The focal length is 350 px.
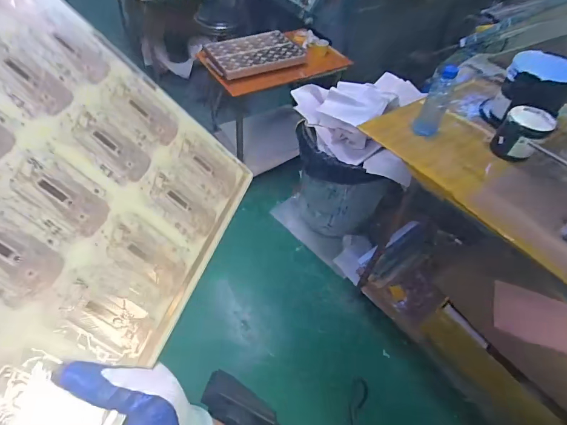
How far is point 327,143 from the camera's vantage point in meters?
1.485

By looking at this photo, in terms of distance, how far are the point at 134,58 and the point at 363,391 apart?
2541 millimetres

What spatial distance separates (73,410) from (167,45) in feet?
8.883

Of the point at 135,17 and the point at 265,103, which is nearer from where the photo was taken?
the point at 265,103

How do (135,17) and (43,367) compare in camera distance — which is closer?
(43,367)

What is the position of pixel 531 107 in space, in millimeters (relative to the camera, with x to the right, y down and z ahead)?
(690, -293, 1085)

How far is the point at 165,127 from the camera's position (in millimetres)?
345

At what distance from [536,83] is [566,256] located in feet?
1.614

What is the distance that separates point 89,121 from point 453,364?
4.631 feet

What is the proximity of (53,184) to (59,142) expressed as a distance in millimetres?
38

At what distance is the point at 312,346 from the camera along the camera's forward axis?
58.85 inches

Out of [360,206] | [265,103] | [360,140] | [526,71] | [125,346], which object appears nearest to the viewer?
[125,346]

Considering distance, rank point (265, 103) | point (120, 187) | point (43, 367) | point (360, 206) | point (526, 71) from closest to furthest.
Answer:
point (43, 367) < point (120, 187) < point (526, 71) < point (360, 206) < point (265, 103)

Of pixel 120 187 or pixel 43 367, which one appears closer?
pixel 43 367

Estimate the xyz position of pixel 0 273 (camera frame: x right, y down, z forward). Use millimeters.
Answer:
(-184, 40, 210)

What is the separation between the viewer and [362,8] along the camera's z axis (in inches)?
70.64

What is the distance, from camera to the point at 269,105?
203.2 centimetres

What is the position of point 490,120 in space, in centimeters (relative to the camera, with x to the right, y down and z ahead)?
(65.2, -29.2, 121.3)

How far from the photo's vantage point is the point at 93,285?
24.7cm

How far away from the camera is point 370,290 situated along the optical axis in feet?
4.944

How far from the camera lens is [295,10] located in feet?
6.701

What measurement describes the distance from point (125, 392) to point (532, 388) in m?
1.262

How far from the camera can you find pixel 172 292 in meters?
0.288
